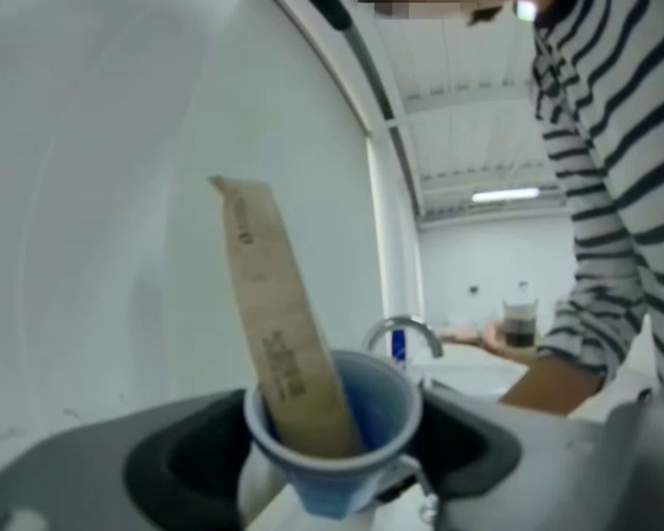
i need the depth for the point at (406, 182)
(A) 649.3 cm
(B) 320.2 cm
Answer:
B
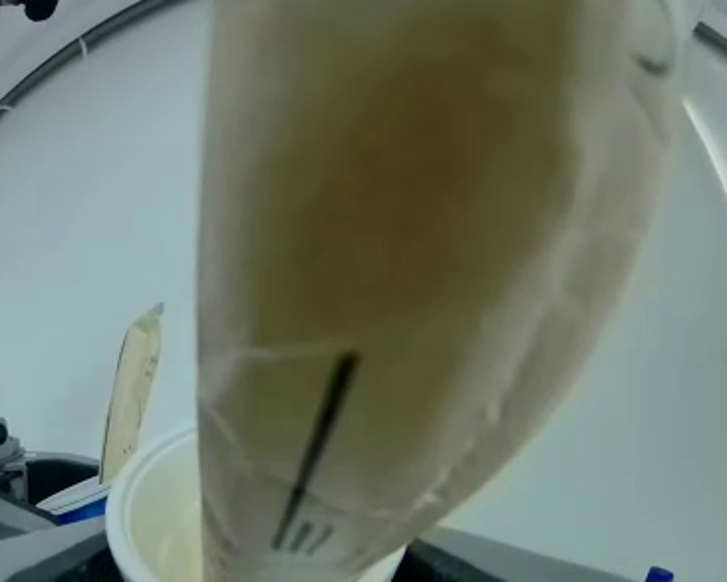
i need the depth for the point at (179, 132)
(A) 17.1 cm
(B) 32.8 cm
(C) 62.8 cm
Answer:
C
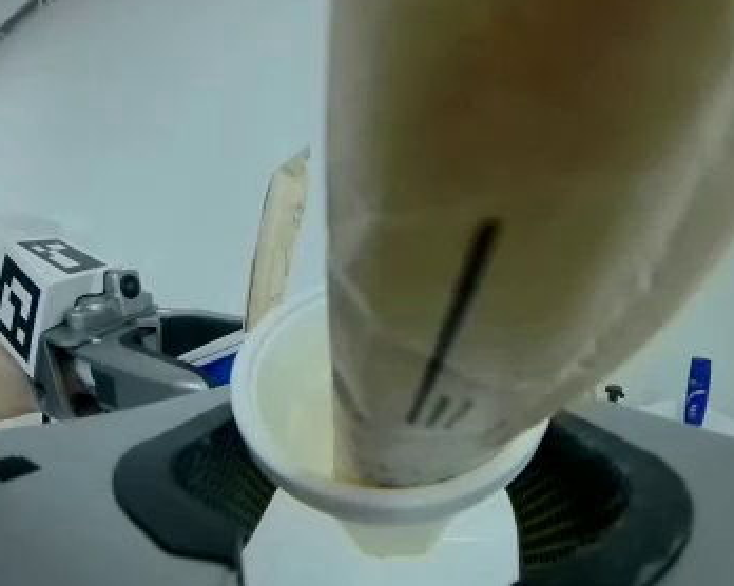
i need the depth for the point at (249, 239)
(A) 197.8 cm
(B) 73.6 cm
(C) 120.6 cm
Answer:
B
